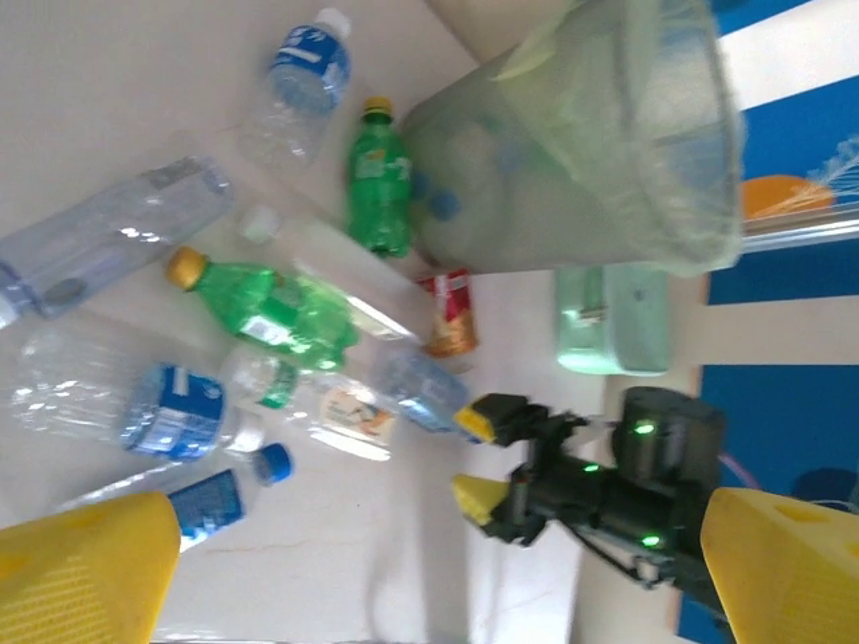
Prompt: From the middle of the image, which direction, right or left, should a sideways sweep go so that it meets the green bottle at pixel (297, 315) on its way to the border?
Response: left

Prompt: Would a rule saying the gripper must be to the left of the green bottle at pixel (297, 315), in the camera's view, be satisfied?
Response: no

